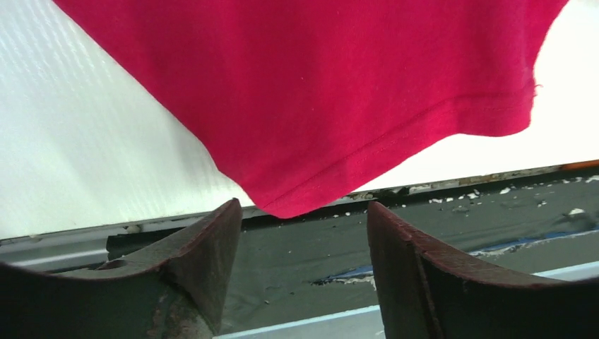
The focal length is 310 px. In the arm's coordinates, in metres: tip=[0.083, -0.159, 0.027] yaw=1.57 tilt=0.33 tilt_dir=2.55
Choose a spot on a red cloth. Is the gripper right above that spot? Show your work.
Red cloth: at (317, 88)
Going straight down, the gripper lands at: (295, 185)
Gap right in the picture ≈ 0.010 m
Gap up in the picture ≈ 0.053 m
Picture right, in the arm's axes = (cos(yaw), sin(yaw)) = (cos(1.57), sin(1.57)) = (0.001, 1.000)
Picture up, in the arm's axes = (-sin(yaw), cos(yaw)) = (-1.000, 0.001)
Move = gap right × picture right + gap up × picture up = 0.010 × (0.001, 1.000) + 0.053 × (-1.000, 0.001) = (-0.053, 0.010) m
Goal = tip + move = (0.083, -0.159) + (-0.053, 0.010) = (0.030, -0.149) m
Length of the move = √((-0.053)² + 0.010²) = 0.054 m
Lined up (within 0.02 m)? 0.054 ≥ 0.02, so no
